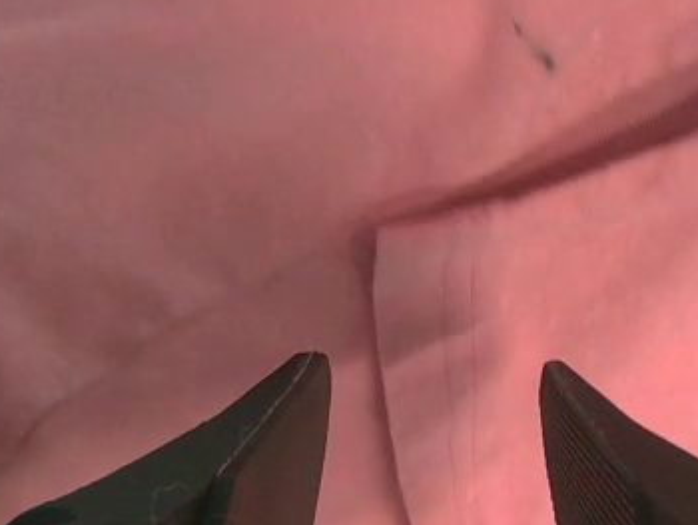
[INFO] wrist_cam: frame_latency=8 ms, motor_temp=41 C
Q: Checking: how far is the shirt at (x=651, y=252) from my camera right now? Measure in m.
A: The camera is 0.176 meters from the shirt at (x=651, y=252).
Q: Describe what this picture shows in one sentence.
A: Two dark gripper fingers reach in from the bottom over a pinkish-red piece of fabric with a folded, stitched edge and a small dark mark near the top.
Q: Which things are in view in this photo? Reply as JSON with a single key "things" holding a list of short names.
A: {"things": ["pinkish-red cloth", "two dark gripper fingers"]}
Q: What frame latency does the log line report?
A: The reported frame latency is 8 ms.
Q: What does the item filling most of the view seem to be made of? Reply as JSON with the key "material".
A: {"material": "fabric"}
